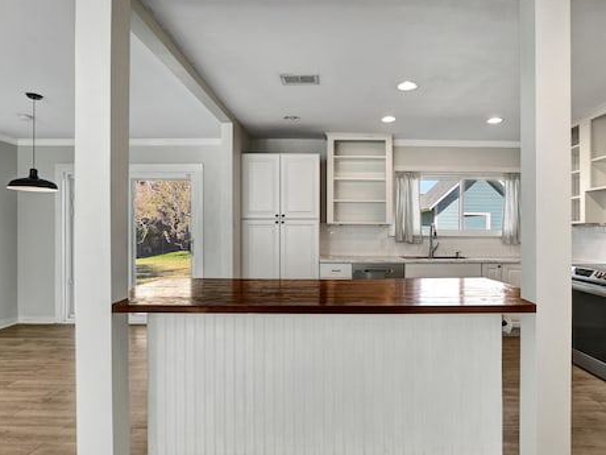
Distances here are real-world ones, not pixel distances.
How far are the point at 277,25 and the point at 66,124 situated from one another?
3.76 metres

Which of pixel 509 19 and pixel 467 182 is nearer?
pixel 509 19

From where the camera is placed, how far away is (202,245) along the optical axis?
6.19m

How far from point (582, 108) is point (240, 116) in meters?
3.39

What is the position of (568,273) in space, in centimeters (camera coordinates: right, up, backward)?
(123, -21, -202)

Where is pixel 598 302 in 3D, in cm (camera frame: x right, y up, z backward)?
(256, -65, -376)

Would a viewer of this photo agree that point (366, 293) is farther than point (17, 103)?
No

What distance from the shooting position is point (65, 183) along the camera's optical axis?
6308 millimetres

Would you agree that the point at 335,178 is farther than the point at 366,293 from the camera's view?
Yes

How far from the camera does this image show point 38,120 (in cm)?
517

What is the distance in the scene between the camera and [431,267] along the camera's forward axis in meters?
5.25

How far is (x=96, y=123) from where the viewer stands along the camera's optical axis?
82.2 inches

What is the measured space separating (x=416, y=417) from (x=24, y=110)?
4687 mm

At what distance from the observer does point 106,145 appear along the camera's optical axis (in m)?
2.09

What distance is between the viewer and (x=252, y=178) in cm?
518

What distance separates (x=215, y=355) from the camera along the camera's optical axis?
2418mm

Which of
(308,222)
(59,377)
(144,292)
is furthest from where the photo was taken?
(308,222)

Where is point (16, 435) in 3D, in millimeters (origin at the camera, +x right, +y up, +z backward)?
(-1773, -1293, -2953)

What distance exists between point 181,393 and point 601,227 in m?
4.53

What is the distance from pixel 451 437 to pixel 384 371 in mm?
494

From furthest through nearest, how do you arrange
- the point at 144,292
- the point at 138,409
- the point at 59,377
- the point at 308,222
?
the point at 308,222 > the point at 59,377 > the point at 138,409 > the point at 144,292

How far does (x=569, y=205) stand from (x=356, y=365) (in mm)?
1319

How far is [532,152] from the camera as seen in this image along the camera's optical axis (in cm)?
203
